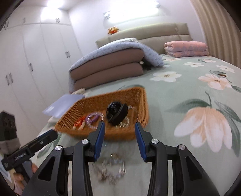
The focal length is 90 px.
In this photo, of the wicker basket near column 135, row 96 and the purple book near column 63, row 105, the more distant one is the purple book.
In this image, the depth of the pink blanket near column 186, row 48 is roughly 813 millimetres.
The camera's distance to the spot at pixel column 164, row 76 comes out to 488 millimetres.
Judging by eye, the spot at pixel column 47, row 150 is 235 millimetres from the camera.
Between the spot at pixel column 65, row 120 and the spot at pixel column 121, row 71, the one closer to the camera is the spot at pixel column 65, row 120.
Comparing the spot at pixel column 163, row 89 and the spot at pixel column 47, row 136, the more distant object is the spot at pixel column 163, row 89.
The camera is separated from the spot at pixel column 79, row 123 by 286 millimetres.
